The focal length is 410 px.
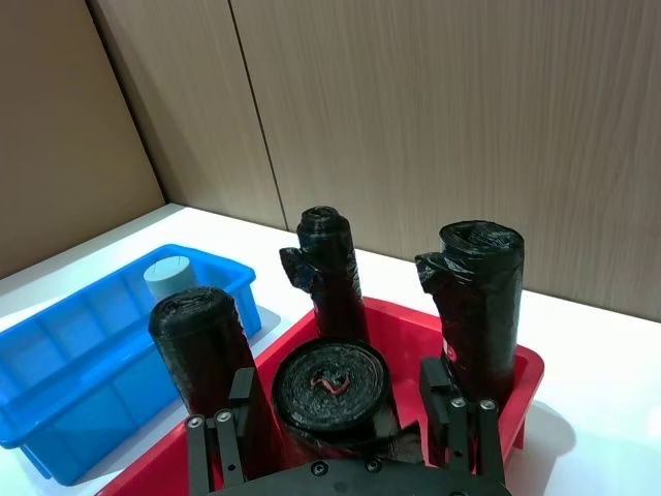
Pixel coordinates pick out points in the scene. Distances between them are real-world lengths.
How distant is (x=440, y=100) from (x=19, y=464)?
1.651ft

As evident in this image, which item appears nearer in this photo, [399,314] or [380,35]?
[399,314]

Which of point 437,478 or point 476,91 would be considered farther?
point 476,91

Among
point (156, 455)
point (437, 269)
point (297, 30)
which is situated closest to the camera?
point (437, 269)

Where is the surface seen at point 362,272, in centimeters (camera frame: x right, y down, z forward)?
(4.3, 3.1, 52.8)

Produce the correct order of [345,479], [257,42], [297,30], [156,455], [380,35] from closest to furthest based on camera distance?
[345,479] → [156,455] → [380,35] → [297,30] → [257,42]

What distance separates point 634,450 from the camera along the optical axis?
27.0cm

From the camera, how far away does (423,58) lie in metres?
0.387

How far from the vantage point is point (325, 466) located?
0.365 ft

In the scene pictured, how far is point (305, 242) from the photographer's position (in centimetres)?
28.6

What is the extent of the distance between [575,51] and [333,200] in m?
0.330

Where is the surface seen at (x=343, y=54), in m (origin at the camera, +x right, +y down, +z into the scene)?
(0.016, -0.213, 0.443)

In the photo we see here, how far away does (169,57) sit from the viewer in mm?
654

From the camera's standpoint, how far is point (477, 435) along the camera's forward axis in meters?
0.130

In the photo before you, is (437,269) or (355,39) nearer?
(437,269)

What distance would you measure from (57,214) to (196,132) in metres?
0.312

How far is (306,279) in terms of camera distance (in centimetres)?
29.6

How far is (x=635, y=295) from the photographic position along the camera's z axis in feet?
1.185

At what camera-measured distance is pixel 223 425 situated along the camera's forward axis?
13.5 cm

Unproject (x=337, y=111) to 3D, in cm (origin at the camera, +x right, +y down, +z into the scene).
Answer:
(1.0, -16.5, 48.6)

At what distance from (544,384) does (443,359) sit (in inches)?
5.04

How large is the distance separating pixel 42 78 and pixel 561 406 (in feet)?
2.880

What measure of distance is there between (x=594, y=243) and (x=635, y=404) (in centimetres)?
13.7
